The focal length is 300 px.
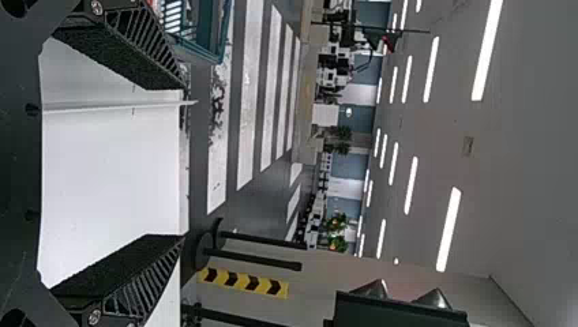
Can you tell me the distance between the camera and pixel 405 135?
7.435 meters

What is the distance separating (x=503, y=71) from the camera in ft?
10.271

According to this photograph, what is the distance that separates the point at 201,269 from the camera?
8.343ft

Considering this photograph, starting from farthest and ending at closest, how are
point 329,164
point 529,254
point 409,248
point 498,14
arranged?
point 329,164
point 409,248
point 498,14
point 529,254

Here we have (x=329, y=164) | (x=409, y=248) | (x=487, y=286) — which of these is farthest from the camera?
(x=329, y=164)

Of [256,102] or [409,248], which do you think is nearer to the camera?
[256,102]

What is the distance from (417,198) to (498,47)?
311.2cm

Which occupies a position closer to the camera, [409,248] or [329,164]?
[409,248]

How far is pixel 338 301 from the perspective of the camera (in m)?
1.692

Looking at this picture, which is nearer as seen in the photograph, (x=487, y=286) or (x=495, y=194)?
(x=487, y=286)

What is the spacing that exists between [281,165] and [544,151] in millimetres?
3976

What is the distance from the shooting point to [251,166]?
3744 millimetres

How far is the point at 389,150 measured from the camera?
9.397 metres

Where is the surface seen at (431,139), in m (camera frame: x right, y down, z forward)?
(2.570, -0.407, 5.326)

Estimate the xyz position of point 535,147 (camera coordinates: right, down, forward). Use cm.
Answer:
(207.4, -12.1, 247.0)

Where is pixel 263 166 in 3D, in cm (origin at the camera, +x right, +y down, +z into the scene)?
(-37.3, 7.0, 435.7)

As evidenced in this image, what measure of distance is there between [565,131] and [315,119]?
6.760 metres

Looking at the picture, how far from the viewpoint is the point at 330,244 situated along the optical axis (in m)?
10.192

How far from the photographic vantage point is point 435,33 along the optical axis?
5.816 m

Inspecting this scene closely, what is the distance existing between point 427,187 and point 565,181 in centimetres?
315.4

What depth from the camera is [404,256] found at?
19.809 ft

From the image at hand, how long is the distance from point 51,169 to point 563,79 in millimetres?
3126

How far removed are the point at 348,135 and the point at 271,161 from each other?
29.142ft
